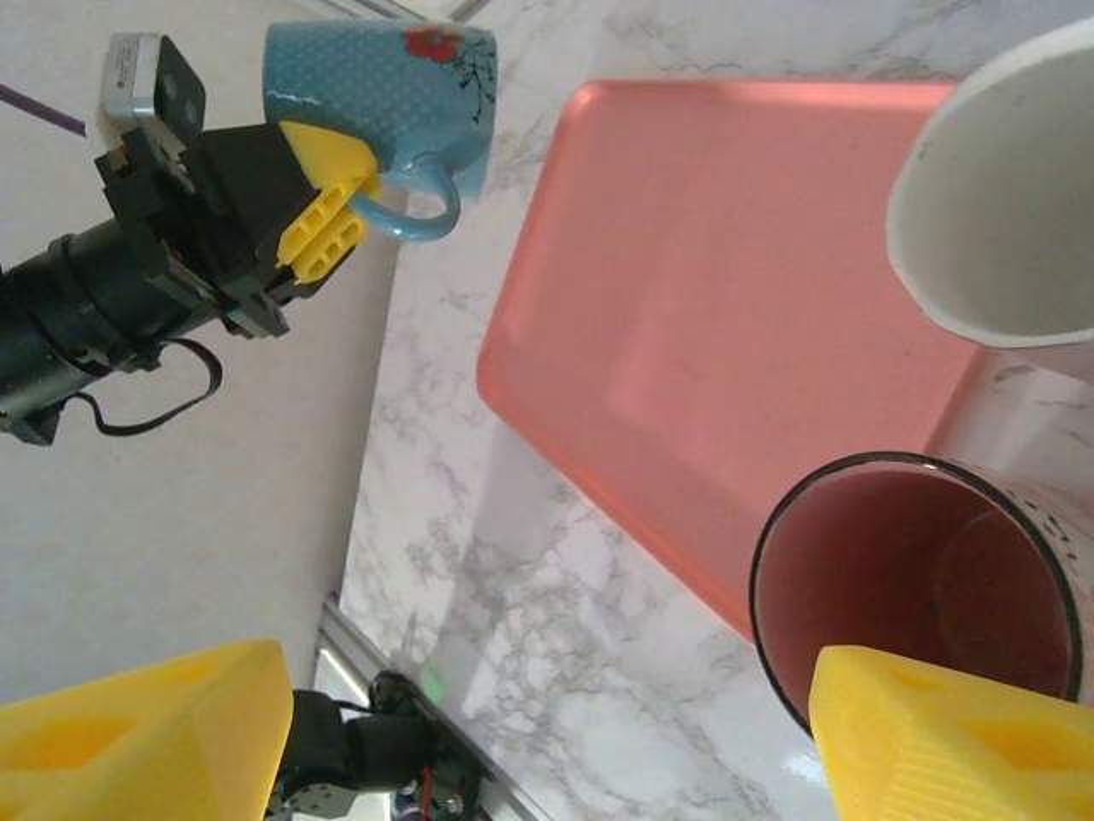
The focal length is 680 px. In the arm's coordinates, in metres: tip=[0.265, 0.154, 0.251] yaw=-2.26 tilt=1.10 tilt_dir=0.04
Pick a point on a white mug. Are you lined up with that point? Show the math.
White mug: at (1009, 189)
Where the gripper would land if lowered straight down: right of the picture
Error right in the picture ≈ 0.024 m (measured parallel to the ground, though from here the point appears left of the landing spot)
Error up in the picture ≈ 0.135 m
Picture right, in the arm's axes = (cos(yaw), sin(yaw)) = (cos(-2.26), sin(-2.26)) = (-0.636, -0.772)
Picture up, in the arm's axes = (-sin(yaw), cos(yaw)) = (0.772, -0.636)
Move = error right × picture right + error up × picture up = 0.024 × (-0.636, -0.772) + 0.135 × (0.772, -0.636) = (0.089, -0.104) m
New position = tip + move = (0.265, 0.154) + (0.089, -0.104) = (0.354, 0.050) m
Length of the move = √(0.089² + (-0.104)²) = 0.137 m
Lined up (within 0.02 m)? 0.137 ≥ 0.02, so no
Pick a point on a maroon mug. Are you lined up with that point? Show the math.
Maroon mug: at (923, 582)
Where the gripper would land if lowered straight down: right of the picture
Error right in the picture ≈ -0.050 m
Error up in the picture ≈ 0.023 m
Picture right, in the arm's axes = (cos(yaw), sin(yaw)) = (cos(-2.26), sin(-2.26)) = (-0.636, -0.772)
Picture up, in the arm's axes = (-sin(yaw), cos(yaw)) = (0.772, -0.636)
Move = error right × picture right + error up × picture up = -0.050 × (-0.636, -0.772) + 0.023 × (0.772, -0.636) = (0.050, 0.024) m
New position = tip + move = (0.265, 0.154) + (0.050, 0.024) = (0.315, 0.178) m
Length of the move = √(0.050² + 0.024²) = 0.055 m
Lined up (within 0.02 m)? 0.055 ≥ 0.02, so no
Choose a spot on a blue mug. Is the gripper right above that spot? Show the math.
Blue mug: at (380, 86)
Where the gripper would land if lowered straight down: right of the picture
Error right in the picture ≈ -0.157 m
Error up in the picture ≈ 0.233 m
Picture right, in the arm's axes = (cos(yaw), sin(yaw)) = (cos(-2.26), sin(-2.26)) = (-0.636, -0.772)
Picture up, in the arm's axes = (-sin(yaw), cos(yaw)) = (0.772, -0.636)
Move = error right × picture right + error up × picture up = -0.157 × (-0.636, -0.772) + 0.233 × (0.772, -0.636) = (0.280, -0.027) m
New position = tip + move = (0.265, 0.154) + (0.280, -0.027) = (0.545, 0.127) m
Length of the move = √(0.280² + (-0.027)²) = 0.281 m
Lined up (within 0.02 m)? 0.281 ≥ 0.02, so no
